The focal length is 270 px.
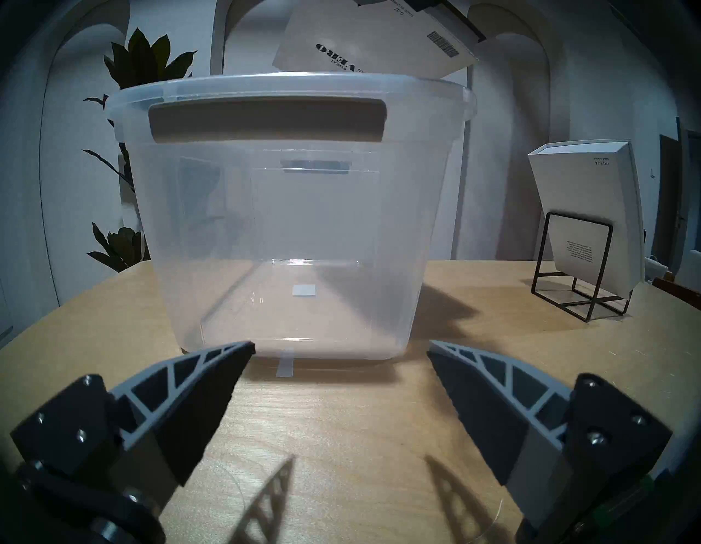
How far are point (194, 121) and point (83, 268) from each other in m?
1.974

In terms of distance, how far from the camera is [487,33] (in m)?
1.345

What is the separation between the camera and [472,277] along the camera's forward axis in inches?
20.19

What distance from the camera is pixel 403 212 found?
0.204 m

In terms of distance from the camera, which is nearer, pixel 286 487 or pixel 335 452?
pixel 286 487

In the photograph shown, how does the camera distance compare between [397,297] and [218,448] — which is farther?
[397,297]

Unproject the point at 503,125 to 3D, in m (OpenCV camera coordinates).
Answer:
(0.999, -0.920, 1.535)

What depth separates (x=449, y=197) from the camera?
142.1 centimetres

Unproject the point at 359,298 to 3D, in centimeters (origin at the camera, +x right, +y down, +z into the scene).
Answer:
(1.2, 2.4, 22.9)

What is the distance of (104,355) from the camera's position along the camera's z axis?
0.229m

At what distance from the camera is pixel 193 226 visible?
0.671ft

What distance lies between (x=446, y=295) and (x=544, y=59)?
2.161 metres

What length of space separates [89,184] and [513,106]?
2.609 metres

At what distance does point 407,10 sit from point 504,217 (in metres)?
1.846

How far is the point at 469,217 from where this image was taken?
1684mm

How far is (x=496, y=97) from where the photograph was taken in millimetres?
1477

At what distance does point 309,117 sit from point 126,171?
1.294 meters

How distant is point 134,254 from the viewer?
95.3 cm

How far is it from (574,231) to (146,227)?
54.0cm

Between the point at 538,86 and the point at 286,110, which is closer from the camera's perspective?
the point at 286,110

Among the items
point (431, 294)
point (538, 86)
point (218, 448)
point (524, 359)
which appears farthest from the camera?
point (538, 86)

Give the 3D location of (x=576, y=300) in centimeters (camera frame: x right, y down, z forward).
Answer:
(39.8, 5.2, 40.7)

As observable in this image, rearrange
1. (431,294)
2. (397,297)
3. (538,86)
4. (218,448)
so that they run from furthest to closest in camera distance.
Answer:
(538,86), (431,294), (397,297), (218,448)
